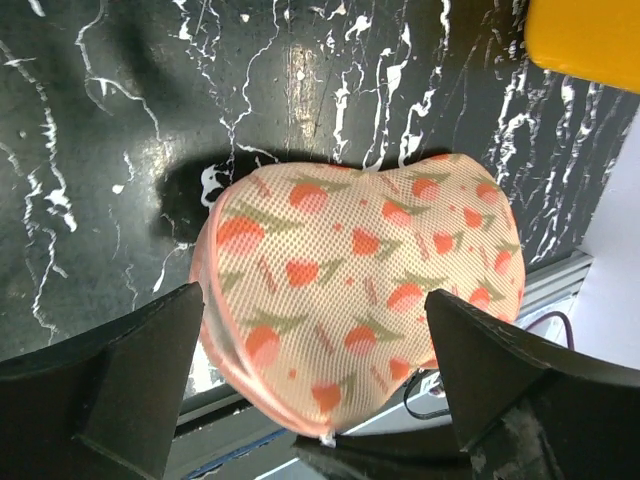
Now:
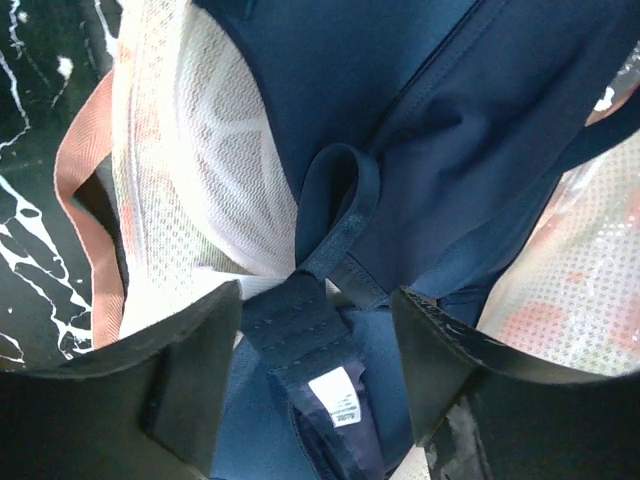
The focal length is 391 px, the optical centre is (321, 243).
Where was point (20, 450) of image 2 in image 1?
on the gripper
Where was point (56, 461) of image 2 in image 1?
on the gripper
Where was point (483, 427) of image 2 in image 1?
on the gripper
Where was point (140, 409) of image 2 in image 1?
on the gripper
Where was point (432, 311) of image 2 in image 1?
on the gripper
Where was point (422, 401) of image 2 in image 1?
on the gripper
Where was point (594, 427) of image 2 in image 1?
on the gripper
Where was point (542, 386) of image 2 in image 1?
on the gripper
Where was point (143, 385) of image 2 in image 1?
on the gripper
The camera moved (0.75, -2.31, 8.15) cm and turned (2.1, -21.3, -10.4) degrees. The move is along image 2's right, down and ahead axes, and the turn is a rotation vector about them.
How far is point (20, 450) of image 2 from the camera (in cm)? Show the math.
Same point in image 1: it moves with the camera, so can't triangulate
Estimated depth ≈ 4.8 cm
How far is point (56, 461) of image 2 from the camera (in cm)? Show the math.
Same point in image 1: it moves with the camera, so can't triangulate
Estimated depth ≈ 5.4 cm
